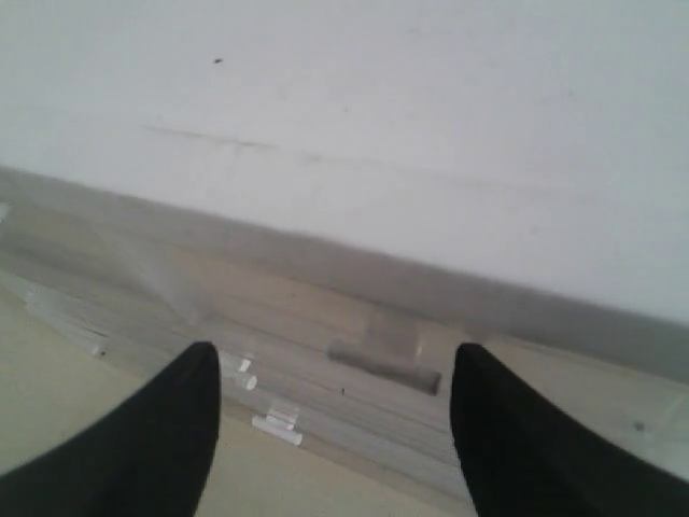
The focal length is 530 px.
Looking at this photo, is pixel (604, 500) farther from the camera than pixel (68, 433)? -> no
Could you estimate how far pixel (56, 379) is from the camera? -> approximately 15.3 inches
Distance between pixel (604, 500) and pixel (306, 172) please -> approximately 2.8 inches
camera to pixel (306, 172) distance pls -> approximately 4.2 inches
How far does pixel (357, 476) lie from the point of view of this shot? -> approximately 11.8 inches
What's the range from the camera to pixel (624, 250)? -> approximately 3.1 inches
